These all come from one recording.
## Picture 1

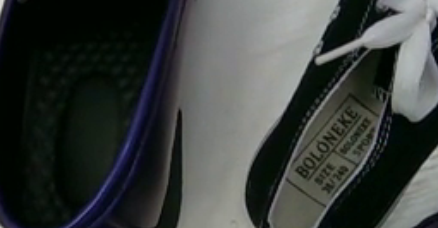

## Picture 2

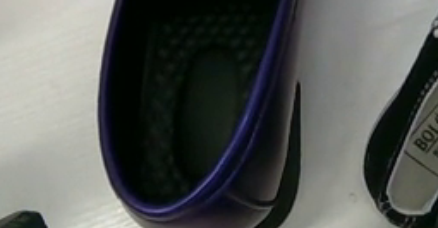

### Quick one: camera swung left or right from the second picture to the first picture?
right

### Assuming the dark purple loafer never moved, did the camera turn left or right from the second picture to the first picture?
right

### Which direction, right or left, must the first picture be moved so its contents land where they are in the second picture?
right

